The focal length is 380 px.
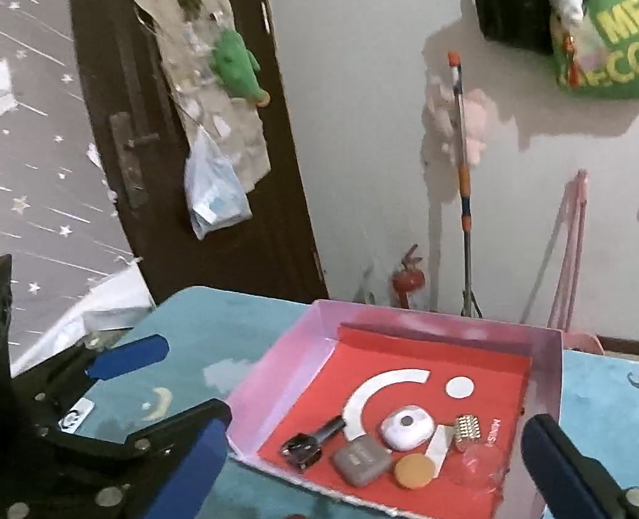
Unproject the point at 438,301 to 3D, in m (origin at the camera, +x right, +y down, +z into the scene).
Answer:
(0.497, 0.171, 1.522)

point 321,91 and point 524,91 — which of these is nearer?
point 524,91

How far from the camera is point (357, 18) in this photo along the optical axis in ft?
3.689

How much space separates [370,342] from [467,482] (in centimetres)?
22.8

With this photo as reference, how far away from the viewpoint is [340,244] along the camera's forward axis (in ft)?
5.399

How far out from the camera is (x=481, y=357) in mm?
402

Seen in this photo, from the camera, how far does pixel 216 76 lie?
3.491ft

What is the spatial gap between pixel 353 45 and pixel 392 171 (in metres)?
0.494

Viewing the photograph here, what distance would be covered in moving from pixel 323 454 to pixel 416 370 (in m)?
0.157

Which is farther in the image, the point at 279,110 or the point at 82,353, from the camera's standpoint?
the point at 279,110

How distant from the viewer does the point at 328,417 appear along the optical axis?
0.407 meters

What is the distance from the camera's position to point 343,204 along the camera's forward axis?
154.0cm

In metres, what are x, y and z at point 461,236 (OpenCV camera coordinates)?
(0.517, -0.093, 1.330)

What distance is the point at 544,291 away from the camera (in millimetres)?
1242

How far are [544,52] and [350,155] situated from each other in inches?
31.44

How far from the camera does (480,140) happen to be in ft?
3.462

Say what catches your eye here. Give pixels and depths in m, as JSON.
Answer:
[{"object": "box", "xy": [286, 359], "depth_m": 0.451}]

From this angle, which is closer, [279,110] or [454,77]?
[454,77]
